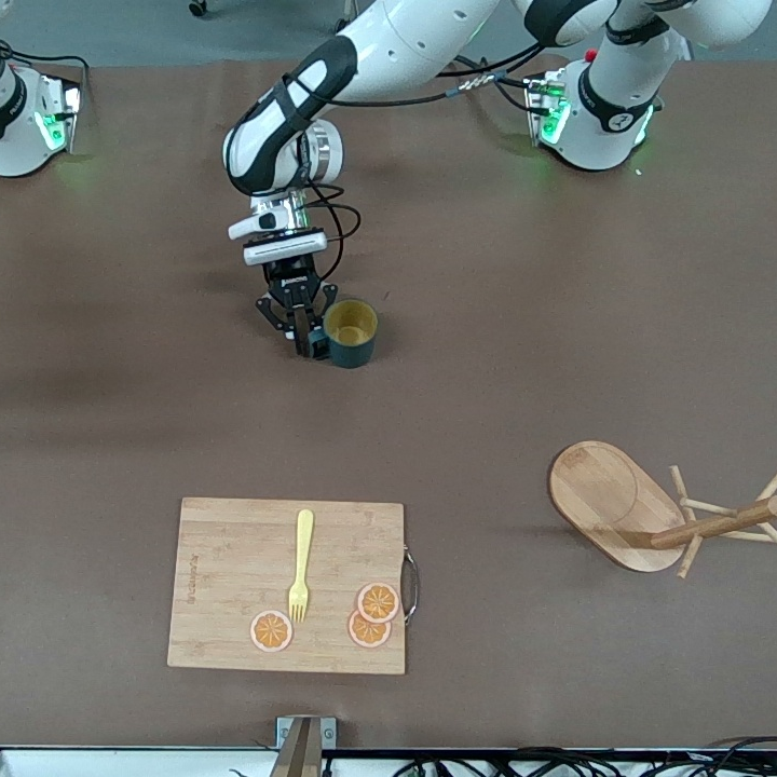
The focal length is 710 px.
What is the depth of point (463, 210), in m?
1.258
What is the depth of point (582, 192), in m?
1.263
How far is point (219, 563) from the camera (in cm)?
102.9
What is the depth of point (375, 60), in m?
0.809
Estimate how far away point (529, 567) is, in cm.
103.2
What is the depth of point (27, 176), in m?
1.293
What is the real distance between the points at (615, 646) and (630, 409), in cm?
36.1
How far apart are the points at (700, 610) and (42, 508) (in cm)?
97.1
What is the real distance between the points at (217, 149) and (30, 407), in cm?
56.4
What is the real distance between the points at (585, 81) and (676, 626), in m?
0.853
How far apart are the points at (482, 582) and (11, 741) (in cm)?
68.9
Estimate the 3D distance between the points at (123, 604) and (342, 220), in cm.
72.1
